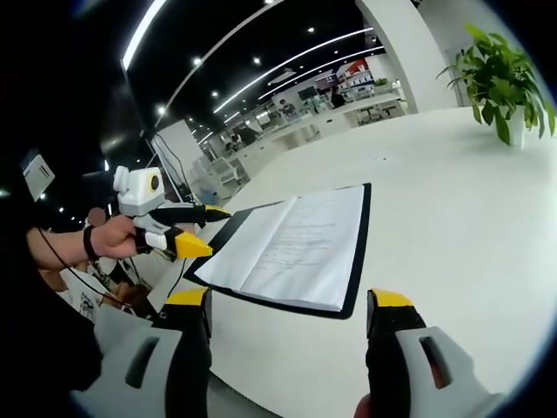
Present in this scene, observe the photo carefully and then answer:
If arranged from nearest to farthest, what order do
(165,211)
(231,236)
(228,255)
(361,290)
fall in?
(361,290) → (165,211) → (228,255) → (231,236)

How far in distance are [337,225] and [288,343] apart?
218mm

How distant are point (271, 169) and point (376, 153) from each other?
0.608m

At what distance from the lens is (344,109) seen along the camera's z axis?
2.296 meters

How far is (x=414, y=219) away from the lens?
250 mm

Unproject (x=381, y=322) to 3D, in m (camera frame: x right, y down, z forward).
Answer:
(0.037, 0.042, 0.055)

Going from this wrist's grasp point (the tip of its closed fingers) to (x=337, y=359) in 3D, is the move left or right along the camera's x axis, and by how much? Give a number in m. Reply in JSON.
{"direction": "right", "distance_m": 0.052}

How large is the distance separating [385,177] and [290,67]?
19.054 feet

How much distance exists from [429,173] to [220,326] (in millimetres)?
518

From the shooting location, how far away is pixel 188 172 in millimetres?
3932

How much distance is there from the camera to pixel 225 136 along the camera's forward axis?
4.684 m

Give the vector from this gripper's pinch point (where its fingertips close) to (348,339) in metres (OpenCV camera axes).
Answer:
(0.067, 0.080, 0.037)

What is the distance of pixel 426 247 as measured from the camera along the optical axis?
0.649ft

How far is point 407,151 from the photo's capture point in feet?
1.435

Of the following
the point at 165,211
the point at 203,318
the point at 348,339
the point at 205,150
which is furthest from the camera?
the point at 205,150

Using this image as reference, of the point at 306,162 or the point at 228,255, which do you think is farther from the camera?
the point at 306,162

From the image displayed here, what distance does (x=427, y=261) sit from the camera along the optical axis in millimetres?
182

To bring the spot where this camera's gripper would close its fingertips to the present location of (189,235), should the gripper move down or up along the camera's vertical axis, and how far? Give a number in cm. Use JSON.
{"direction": "up", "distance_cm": 3.4}

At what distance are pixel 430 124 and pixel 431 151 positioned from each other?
315mm

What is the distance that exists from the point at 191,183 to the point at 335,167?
4.162 metres

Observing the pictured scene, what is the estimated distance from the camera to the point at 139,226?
19.9cm

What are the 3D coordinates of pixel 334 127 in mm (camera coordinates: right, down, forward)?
(647, -1129, 2182)

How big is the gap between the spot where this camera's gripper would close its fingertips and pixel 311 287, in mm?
121

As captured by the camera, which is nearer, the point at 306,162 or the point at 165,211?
the point at 165,211

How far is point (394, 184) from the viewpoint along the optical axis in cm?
35.0

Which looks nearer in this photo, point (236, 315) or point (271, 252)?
point (236, 315)

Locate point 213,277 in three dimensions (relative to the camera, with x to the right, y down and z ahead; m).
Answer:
(-0.166, 0.148, 0.385)
